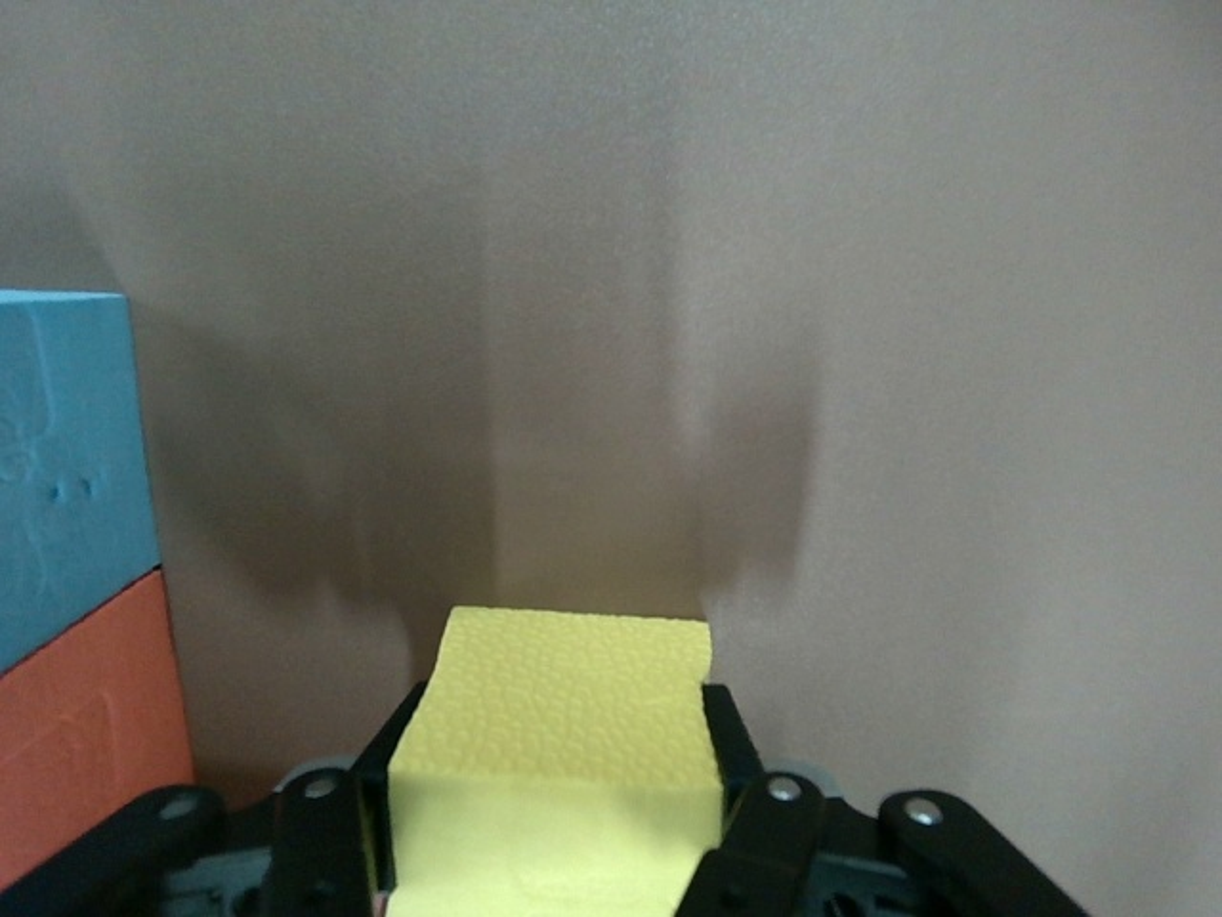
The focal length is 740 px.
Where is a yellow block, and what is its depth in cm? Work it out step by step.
Position in the image: (558, 788)
Opposite edges: (392, 761), (715, 765)
Apparent size = √((715 − 392)² + (765 − 761)²) = 323 px
Physical size ≈ 5.3 cm
Distance = focal length × physical size / apparent size = 740 × 5.3 / 323 = 12.1 cm
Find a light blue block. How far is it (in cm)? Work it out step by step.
Position in the image: (79, 533)
Opposite edges: (79, 295), (79, 618)
Apparent size = 618 − 295 = 323 px
Physical size ≈ 6.2 cm
Distance = focal length × physical size / apparent size = 740 × 6.2 / 323 = 14.2 cm
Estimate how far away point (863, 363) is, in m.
0.160
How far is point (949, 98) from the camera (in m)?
0.146
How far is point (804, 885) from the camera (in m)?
0.088
